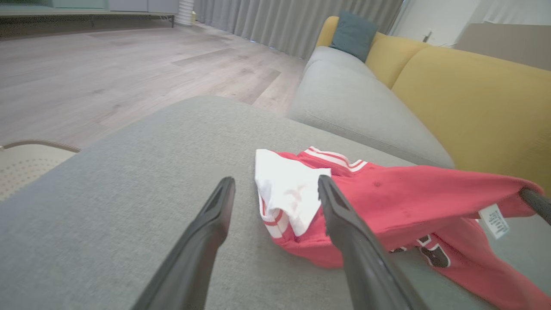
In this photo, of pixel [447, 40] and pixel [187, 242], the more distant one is pixel [447, 40].
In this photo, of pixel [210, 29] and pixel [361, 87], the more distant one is pixel [210, 29].
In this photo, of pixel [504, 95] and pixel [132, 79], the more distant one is pixel [132, 79].
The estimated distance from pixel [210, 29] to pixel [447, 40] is 303.9 centimeters.
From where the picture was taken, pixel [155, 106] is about 103.6 centimeters away.
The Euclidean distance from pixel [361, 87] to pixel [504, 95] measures 48.7 centimeters.
